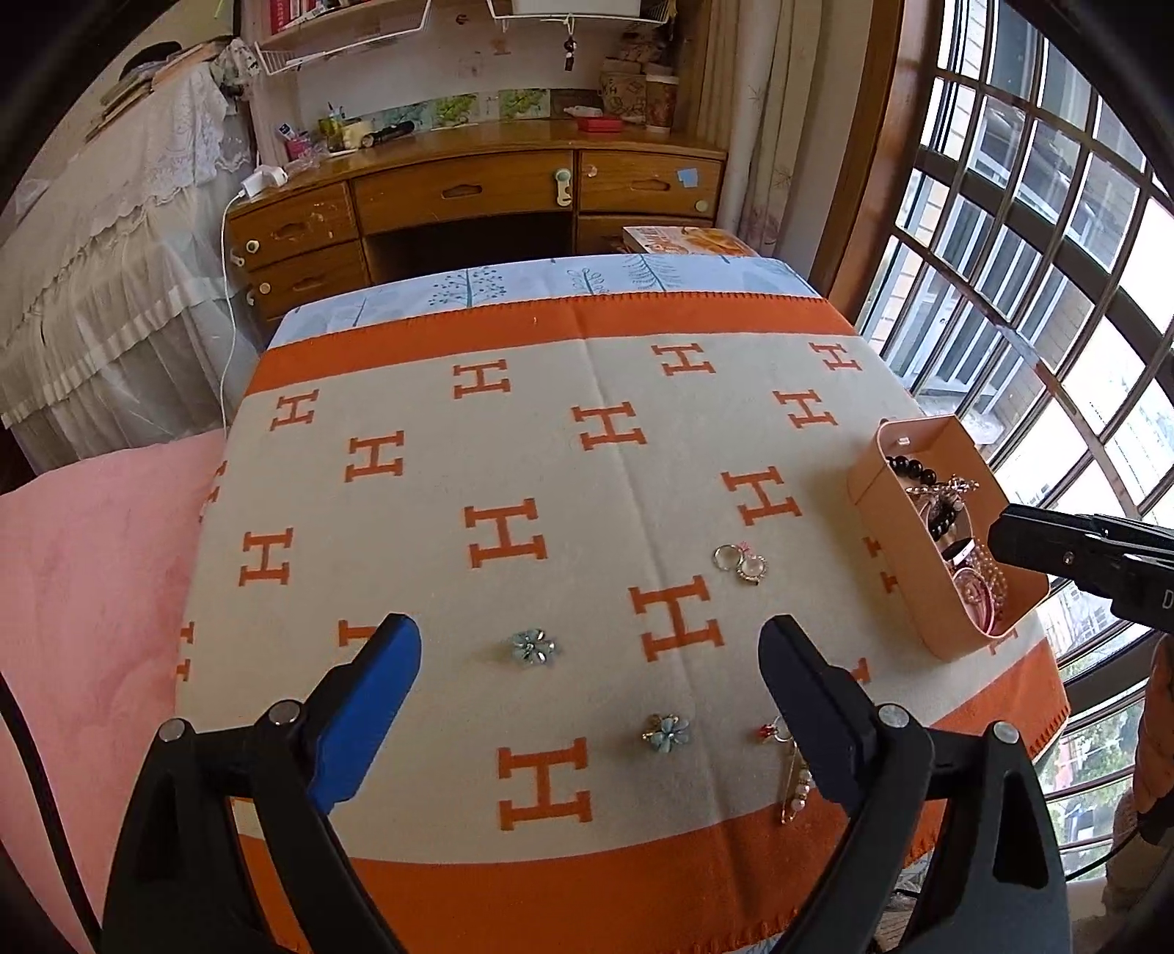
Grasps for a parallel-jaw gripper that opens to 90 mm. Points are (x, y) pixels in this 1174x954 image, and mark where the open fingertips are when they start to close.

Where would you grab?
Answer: [[648, 681], [685, 787]]

